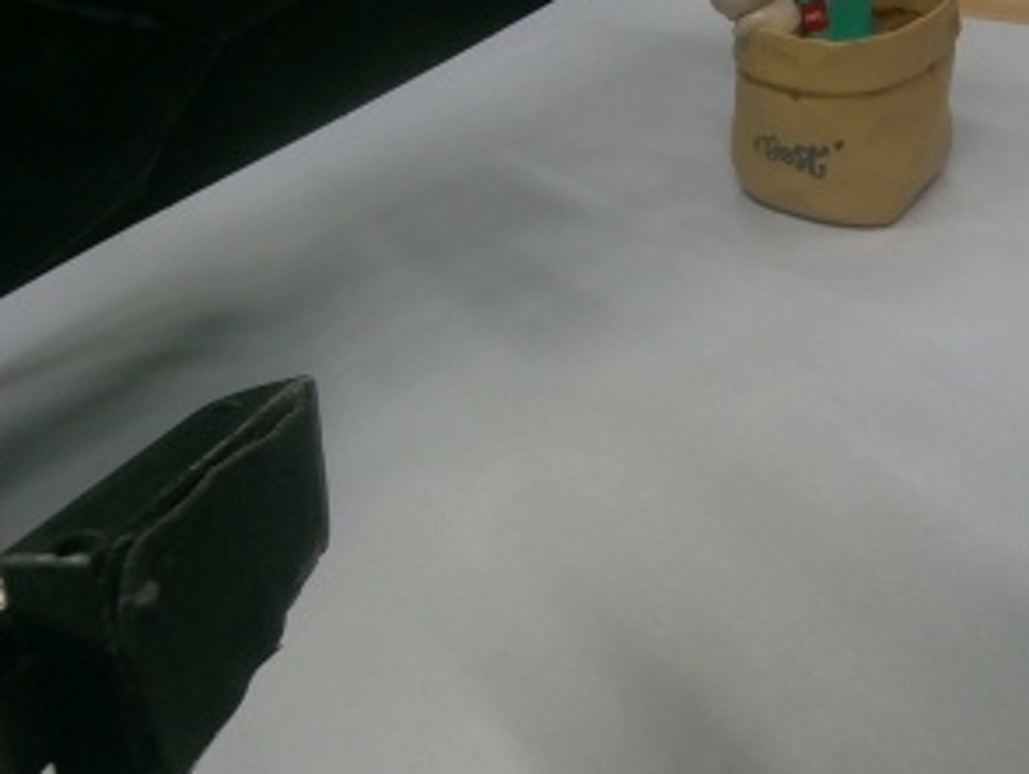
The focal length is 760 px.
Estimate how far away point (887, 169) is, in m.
0.275
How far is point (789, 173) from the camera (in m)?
0.293
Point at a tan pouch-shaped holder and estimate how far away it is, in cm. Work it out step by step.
Position in the image: (838, 103)
Edges: (737, 83), (947, 96)
Size in pixels = √((947 − 737)² + (96 − 83)²) = 210 px
Real size ≈ 7.4 cm
Depth = focal length × real size / size in pixels = 760 × 7.4 / 210 = 26.8 cm
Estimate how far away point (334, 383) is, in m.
0.306
